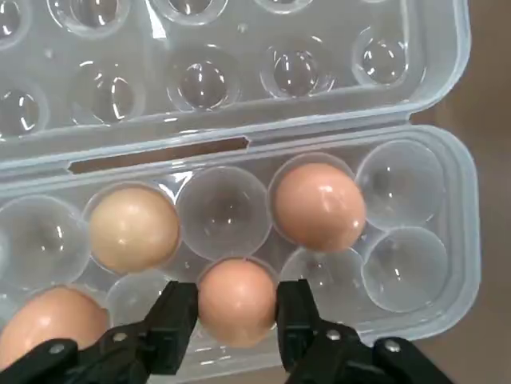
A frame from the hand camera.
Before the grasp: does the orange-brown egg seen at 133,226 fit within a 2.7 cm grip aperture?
nope

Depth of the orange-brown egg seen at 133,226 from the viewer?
I'd say 14.1 cm.

